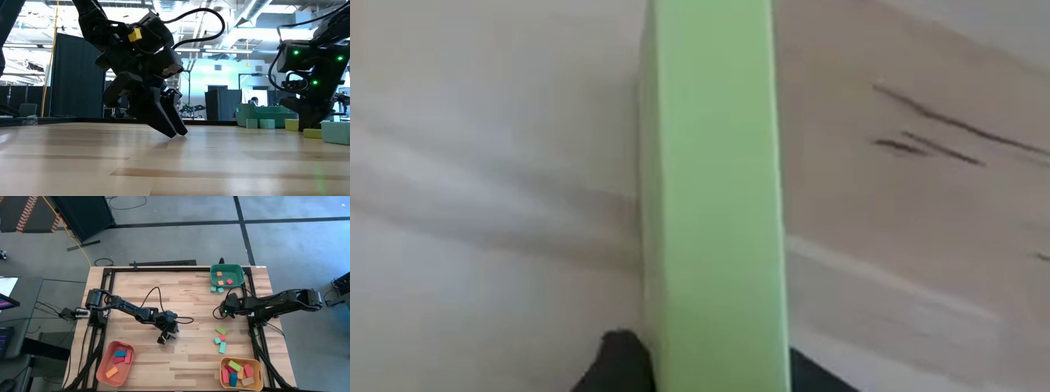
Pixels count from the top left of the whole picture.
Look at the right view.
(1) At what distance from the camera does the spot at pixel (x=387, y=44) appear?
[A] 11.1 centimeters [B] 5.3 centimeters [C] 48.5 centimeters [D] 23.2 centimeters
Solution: A
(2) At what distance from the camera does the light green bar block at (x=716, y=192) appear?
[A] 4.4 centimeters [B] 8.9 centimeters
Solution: B
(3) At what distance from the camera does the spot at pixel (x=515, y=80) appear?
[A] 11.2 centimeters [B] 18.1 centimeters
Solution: A
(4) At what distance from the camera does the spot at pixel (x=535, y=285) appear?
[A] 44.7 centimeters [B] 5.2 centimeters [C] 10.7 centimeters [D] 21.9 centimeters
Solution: C
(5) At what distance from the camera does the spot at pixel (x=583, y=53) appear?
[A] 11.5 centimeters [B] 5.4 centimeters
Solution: A
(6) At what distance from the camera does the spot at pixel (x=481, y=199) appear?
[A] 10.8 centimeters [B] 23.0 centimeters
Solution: A
